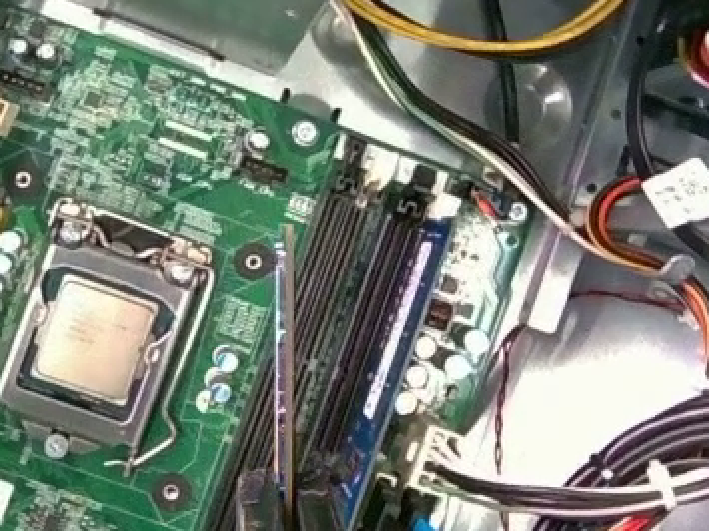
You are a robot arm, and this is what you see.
Query: In photo terms, if a rope tied to the square silver processor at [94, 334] is pulled rightwards, does the square silver processor move away from the centre or toward the centre?
Result: Toward the centre.
Query: Which side of centre would the square silver processor appear on in a copy of this photo wrongly mirrored left-to-right twice, right or left?
Result: Left.
